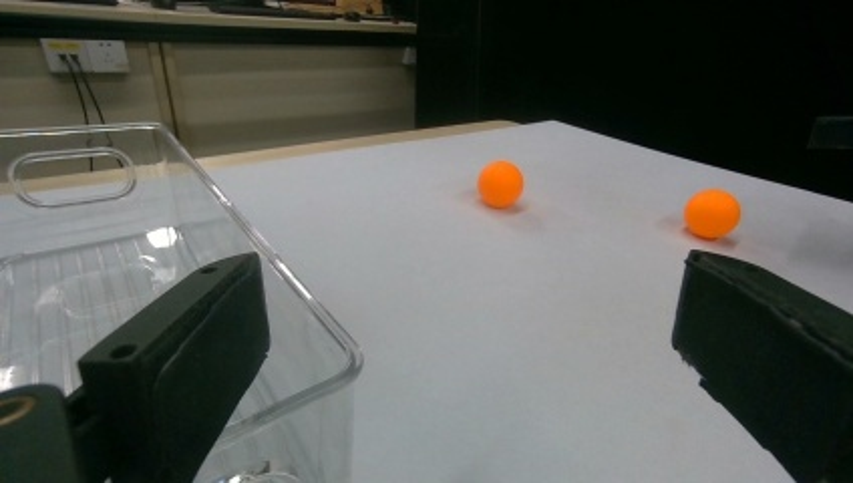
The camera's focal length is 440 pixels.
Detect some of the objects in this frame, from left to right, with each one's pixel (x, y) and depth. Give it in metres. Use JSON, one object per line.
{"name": "white power outlet", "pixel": [91, 55], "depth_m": 1.155}
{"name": "clear plastic container", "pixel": [97, 224], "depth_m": 0.276}
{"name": "orange ball", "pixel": [499, 182], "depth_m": 0.368}
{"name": "orange ball", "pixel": [711, 214], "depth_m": 0.346}

